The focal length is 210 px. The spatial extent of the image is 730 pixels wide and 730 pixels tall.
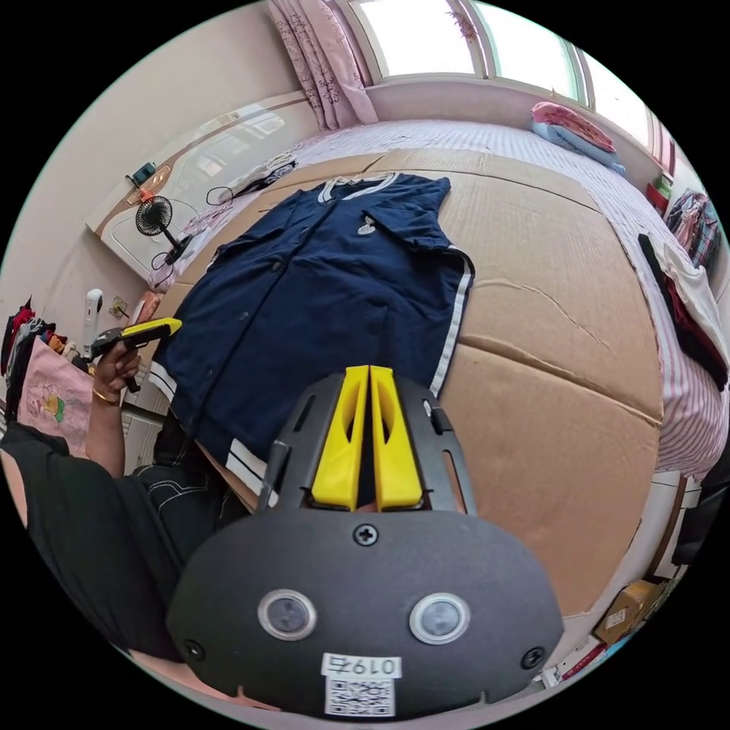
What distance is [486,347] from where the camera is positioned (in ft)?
0.900

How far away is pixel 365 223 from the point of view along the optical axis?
444 millimetres

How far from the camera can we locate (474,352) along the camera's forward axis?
0.276 m

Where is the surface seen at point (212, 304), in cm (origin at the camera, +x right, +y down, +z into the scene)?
(-41.9, -17.9, 47.4)

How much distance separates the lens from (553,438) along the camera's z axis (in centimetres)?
20.6

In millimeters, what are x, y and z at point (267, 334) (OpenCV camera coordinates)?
(-187, -67, 371)

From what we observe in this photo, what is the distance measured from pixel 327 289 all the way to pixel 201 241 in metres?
1.165

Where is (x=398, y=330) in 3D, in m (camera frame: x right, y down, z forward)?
(0.046, -0.059, 0.304)

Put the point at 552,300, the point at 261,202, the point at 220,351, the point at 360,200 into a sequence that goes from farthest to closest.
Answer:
the point at 261,202
the point at 360,200
the point at 220,351
the point at 552,300

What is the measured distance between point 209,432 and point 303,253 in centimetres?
43.0

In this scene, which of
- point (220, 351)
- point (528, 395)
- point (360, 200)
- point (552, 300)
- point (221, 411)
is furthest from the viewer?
point (360, 200)

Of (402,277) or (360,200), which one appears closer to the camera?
(402,277)

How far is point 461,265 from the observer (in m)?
0.315

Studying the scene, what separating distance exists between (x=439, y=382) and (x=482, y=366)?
0.070 m

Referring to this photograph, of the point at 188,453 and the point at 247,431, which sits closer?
the point at 247,431

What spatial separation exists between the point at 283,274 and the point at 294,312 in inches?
5.14

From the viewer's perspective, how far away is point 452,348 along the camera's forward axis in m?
0.267

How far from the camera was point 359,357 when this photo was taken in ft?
0.991

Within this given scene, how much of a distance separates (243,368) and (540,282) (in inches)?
22.05

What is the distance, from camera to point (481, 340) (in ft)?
0.918

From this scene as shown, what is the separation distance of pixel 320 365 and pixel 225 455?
23.7cm

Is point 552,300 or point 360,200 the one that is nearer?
point 552,300

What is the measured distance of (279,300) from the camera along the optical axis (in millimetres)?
397
